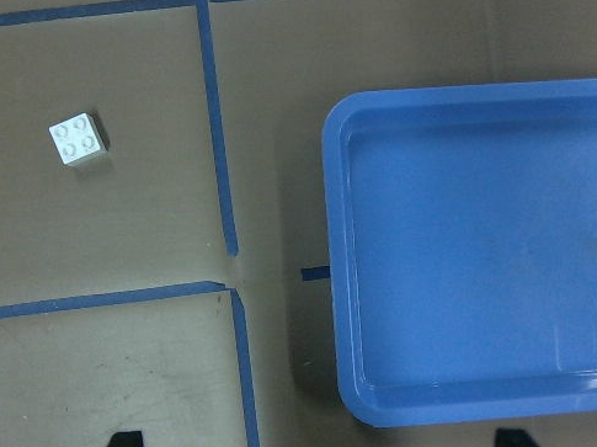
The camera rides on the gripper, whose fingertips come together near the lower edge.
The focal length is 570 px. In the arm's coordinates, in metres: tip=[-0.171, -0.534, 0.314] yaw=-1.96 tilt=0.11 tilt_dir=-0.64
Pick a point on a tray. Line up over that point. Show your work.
Tray: pixel (339, 304)
Where the gripper would land: (282, 299)
Offset right in the image ≈ 0.043 m
Offset up in the image ≈ -0.001 m
Image right, in the arm's axes = (cos(yaw), sin(yaw)) = (cos(-1.96), sin(-1.96)) = (-0.379, -0.925)
Image up, in the arm's axes = (-sin(yaw), cos(yaw)) = (0.925, -0.379)
Move = offset right * image right + offset up * image up = 0.043 * (-0.379, -0.925) + (-0.001) * (0.925, -0.379) = (-0.017, -0.039) m
Target = tip + move = (-0.171, -0.534) + (-0.017, -0.039) = (-0.188, -0.573) m
Distance to move = sqrt((-0.017)^2 + (-0.039)^2) = 0.043 m
Lined up to begin with (within 0.02 m)? 0.043 >= 0.02, so no
